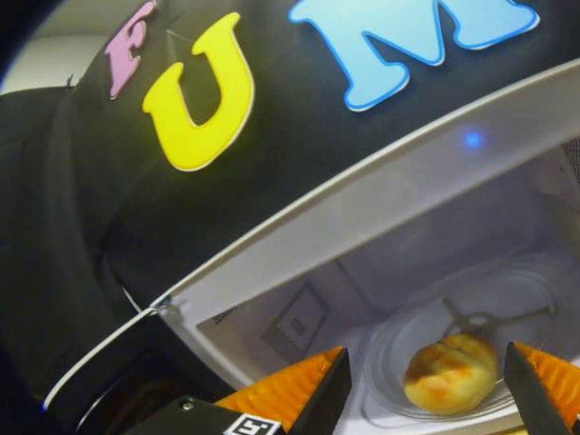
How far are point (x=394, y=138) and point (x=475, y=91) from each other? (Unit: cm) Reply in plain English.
Measured point to point, point (x=394, y=138) and point (x=475, y=91) are 14.6 cm apart.

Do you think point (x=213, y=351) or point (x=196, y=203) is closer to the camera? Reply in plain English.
Between point (x=213, y=351) and point (x=196, y=203), the one closer to the camera is point (x=213, y=351).

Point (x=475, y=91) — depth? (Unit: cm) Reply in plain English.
Point (x=475, y=91) lies at roughly 35.4 cm from the camera.

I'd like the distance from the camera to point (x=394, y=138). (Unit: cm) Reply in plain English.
Measured from the camera, point (x=394, y=138) is 43.2 cm away.

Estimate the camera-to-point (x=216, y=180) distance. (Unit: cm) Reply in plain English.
The camera is separated from point (x=216, y=180) by 59.4 cm.

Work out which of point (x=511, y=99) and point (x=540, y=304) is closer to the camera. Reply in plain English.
In this photo, of point (x=511, y=99) and point (x=540, y=304), the one closer to the camera is point (x=511, y=99).

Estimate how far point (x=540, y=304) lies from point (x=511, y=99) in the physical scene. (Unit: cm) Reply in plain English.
Going straight from point (x=511, y=99) to point (x=540, y=304) covers 21.6 cm.

